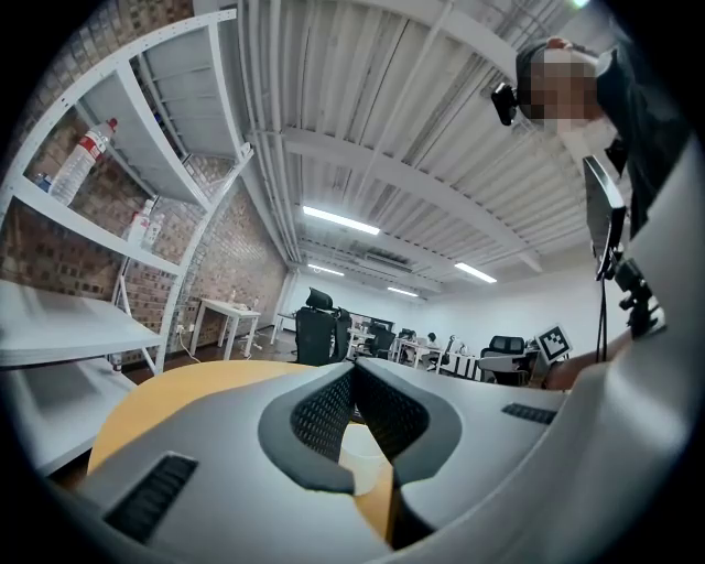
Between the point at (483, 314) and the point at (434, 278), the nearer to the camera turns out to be the point at (483, 314).
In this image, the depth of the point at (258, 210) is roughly eight feet.
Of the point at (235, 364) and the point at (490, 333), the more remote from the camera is the point at (490, 333).
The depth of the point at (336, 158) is five feet.
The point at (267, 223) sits nine feet from the camera.
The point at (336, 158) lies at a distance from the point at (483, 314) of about fourteen feet.
